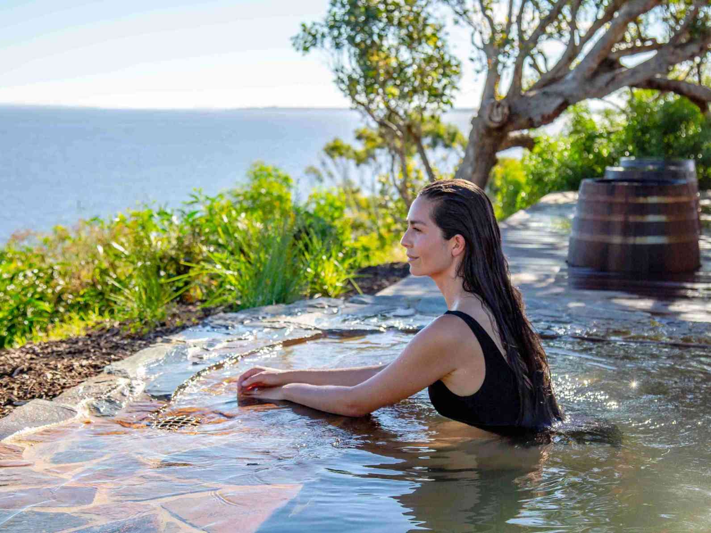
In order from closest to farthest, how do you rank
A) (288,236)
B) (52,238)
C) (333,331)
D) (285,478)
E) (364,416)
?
(285,478) → (364,416) → (333,331) → (288,236) → (52,238)

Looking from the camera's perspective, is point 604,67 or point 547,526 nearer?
point 547,526

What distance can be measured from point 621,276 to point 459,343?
3927 millimetres

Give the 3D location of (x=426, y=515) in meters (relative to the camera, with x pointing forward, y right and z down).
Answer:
(2.64, 0.23, 0.80)

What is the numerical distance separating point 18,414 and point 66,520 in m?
1.14

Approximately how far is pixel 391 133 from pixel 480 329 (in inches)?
386

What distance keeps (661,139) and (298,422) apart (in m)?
12.0

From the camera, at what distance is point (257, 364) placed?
4.47 metres

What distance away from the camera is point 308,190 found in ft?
33.8

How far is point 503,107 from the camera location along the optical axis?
33.2 ft

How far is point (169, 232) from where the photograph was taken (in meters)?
7.99

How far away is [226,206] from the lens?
8.51m

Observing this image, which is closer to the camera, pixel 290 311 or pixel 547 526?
pixel 547 526

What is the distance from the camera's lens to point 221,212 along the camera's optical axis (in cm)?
826

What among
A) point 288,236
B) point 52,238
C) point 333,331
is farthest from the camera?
point 52,238

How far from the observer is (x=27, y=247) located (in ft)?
30.3

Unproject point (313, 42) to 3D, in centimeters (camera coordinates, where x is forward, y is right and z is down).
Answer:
(1083, -56, -296)

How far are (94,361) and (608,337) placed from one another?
297cm

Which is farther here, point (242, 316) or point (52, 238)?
point (52, 238)

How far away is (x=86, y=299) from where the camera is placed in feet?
25.8

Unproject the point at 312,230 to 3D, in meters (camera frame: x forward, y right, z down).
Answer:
(8.22, -0.43, -0.36)

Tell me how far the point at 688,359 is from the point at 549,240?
4.11 metres

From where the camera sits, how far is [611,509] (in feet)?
8.79
